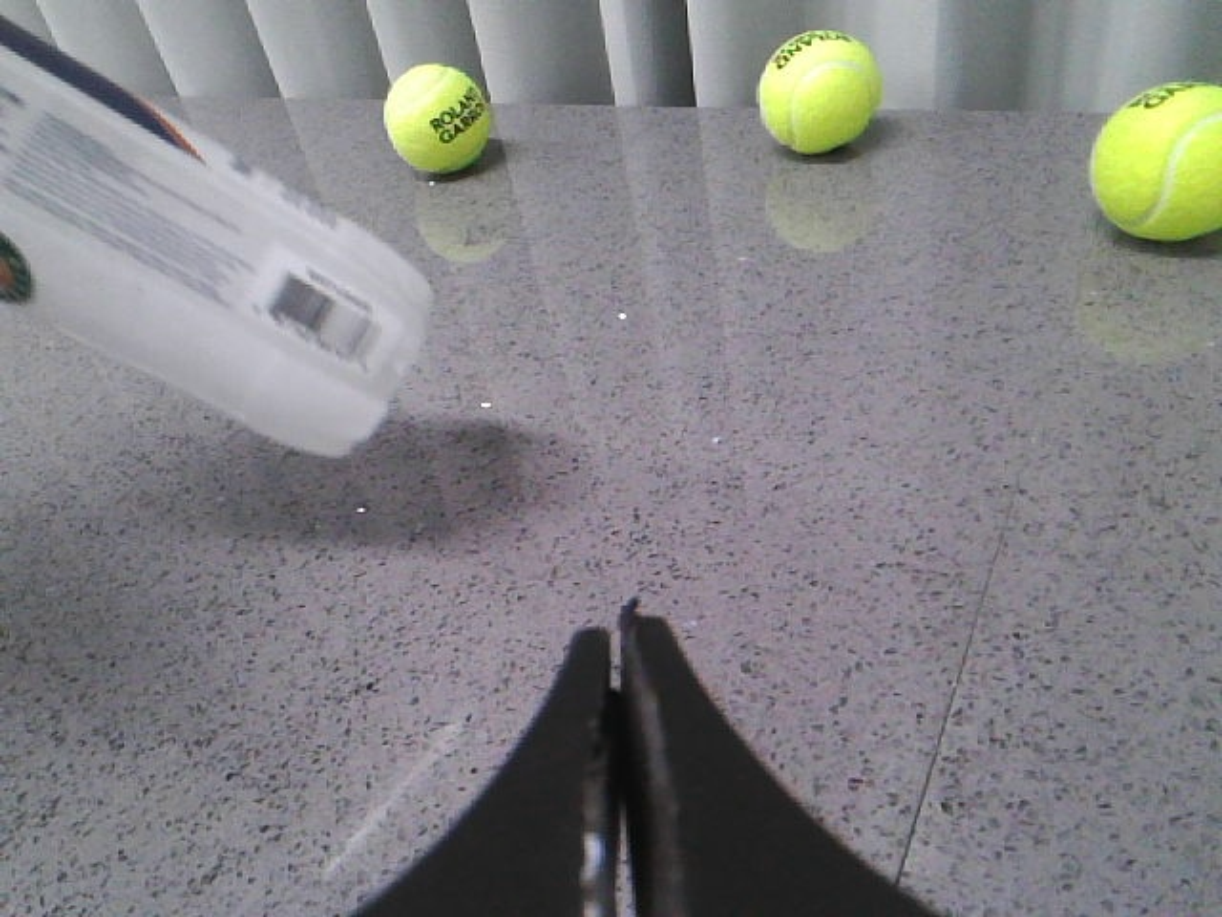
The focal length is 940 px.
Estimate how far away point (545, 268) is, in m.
0.502
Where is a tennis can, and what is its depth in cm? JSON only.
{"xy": [193, 287], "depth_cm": 26.9}
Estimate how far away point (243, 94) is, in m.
0.867
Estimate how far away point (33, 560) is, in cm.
37.8
